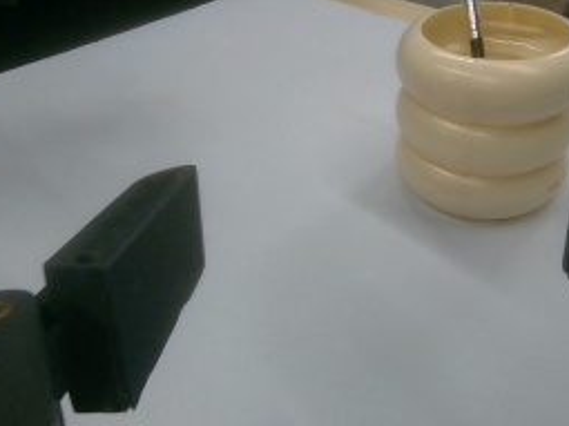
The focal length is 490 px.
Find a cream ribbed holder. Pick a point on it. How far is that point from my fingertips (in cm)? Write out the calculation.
Where the fingertips would meet: pixel (376, 195), depth ≈ 11.2 cm
Cream ribbed holder: pixel (485, 108), depth ≈ 22.7 cm
Ahead = object depth - fingertip depth = 22.7 - 11.2 = 11.5 cm
Right of the fingertips ≈ 6.0 cm
Down from the fingertips ≈ -3.2 cm
Distance = √(ahead² + right² + down²) = √(11.5² + 6.0² + (-3.2)²) = 13.4 cm
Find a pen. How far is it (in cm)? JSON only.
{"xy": [476, 18], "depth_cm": 27.4}
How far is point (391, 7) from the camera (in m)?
0.607
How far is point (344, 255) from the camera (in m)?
0.264
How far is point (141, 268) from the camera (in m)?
0.072
